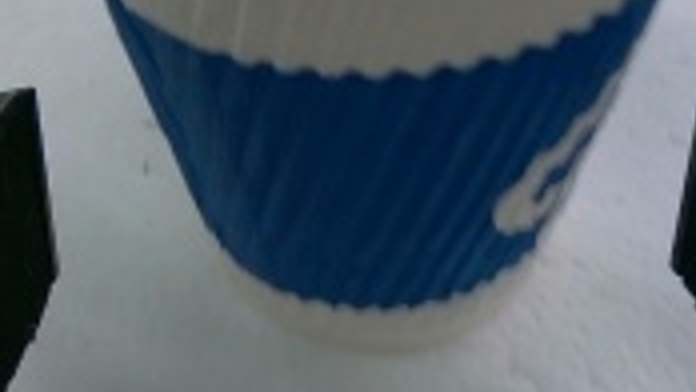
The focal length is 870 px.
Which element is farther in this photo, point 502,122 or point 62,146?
point 62,146

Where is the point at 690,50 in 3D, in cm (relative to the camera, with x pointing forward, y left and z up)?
(17.6, -6.7, 2.9)

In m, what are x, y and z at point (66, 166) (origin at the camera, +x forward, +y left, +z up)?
(0.160, 0.053, 0.006)

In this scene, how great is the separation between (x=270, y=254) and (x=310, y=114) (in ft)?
0.113

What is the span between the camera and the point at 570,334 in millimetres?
138

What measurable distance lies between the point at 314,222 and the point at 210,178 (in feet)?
0.048

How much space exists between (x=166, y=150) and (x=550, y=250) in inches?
2.82

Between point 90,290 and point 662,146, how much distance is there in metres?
0.105

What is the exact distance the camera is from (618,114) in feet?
0.545

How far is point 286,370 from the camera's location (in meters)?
0.135

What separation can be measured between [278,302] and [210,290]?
18mm

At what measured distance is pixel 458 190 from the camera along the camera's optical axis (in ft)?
0.322

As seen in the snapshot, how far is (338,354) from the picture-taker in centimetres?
13.6

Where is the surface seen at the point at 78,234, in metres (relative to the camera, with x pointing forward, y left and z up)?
(0.151, 0.048, -0.007)

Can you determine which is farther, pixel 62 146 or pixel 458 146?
pixel 62 146

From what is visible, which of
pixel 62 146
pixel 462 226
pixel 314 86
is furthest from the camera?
pixel 62 146

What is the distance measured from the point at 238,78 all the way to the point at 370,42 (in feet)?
0.048

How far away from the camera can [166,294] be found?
0.143m

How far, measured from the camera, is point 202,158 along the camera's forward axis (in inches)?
4.06

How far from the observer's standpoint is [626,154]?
0.160m

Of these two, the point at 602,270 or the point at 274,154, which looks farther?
the point at 602,270

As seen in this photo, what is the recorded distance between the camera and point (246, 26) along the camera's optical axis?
0.077 metres

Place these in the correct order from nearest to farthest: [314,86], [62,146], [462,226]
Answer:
[314,86] < [462,226] < [62,146]
